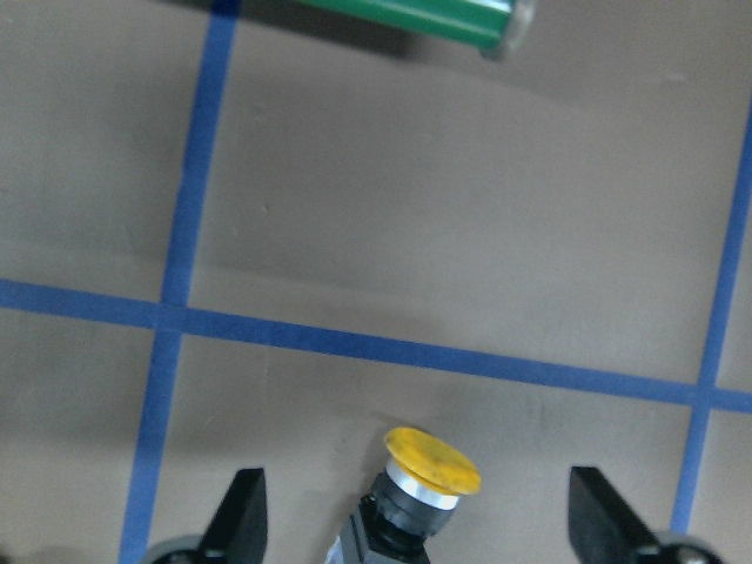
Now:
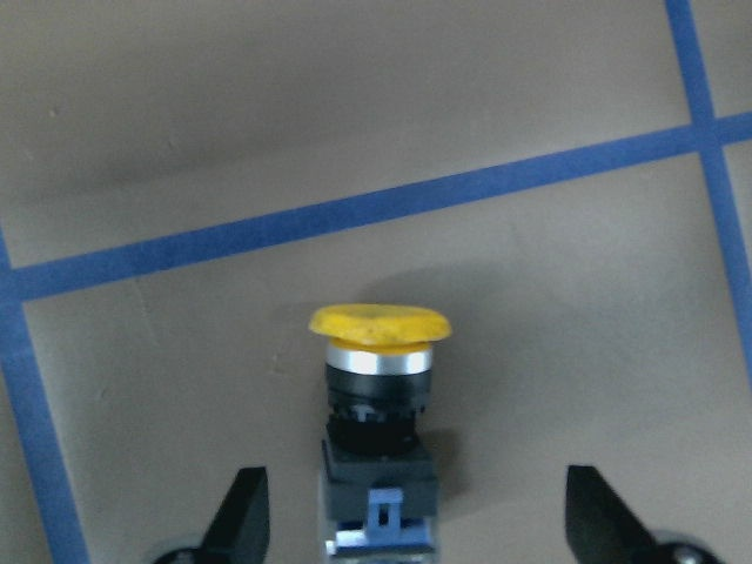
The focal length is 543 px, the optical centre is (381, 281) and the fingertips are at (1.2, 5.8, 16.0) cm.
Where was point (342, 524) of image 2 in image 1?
out of view
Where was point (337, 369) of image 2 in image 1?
[392, 481]
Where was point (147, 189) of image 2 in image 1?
[303, 287]
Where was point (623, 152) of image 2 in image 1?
[640, 387]
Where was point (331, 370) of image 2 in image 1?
[388, 481]
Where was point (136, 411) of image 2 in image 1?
[229, 442]
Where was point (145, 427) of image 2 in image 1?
[230, 455]
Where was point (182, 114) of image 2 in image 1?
[351, 243]
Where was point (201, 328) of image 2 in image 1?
[299, 400]
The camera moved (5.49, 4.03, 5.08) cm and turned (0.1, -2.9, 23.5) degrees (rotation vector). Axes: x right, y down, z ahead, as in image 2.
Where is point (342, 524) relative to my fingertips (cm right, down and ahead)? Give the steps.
In image 1: out of view, so can't triangulate
Depth ≈ 14.1 cm
Right of the camera = (x - centre x) × depth / focal length = (342 - 381) × 14.1 / 543 = -1.0 cm
Down from the camera = (y - centre y) × depth / focal length = (524 - 281) × 14.1 / 543 = 6.3 cm
From the fingertips = (right, down, depth) - fingertips = (-1.0, 6.3, 14.1) - (1.2, 5.8, 16.0) = (-2.2, 0.5, -1.9) cm
Between the fingers? maybe
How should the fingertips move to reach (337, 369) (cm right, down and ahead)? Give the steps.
In image 1: (392, 481)
Lens distortion: small
With the camera's turn undone = (392, 481) rotated by (-0.1, 2.9, -23.5) degrees = (498, 457)
Disparity in x = 498 - 337 = 161 px
Pixels from centre = 498 - 381 = 117 px
Depth = (focal length × move right - pixels from centre × move ahead) / disparity = (543 × 5.49 - 117 × 5.08) / 161 = (2981.07 - 594.36) / 161 = 2386.71 / 161 = 14.8 cm
Right of the camera = (x - centre x) × depth / focal length = (337 - 381) × 14.8 / 543 = -1.2 cm
Down from the camera = (y - centre y) × depth / focal length = (369 - 281) × 14.8 / 543 = 2.4 cm
From the fingertips = (right, down, depth) - fingertips = (-1.2, 2.4, 14.8) - (1.2, 5.8, 16.0) = (-2.4, -3.4, -1.2) cm
Between the fingers? no
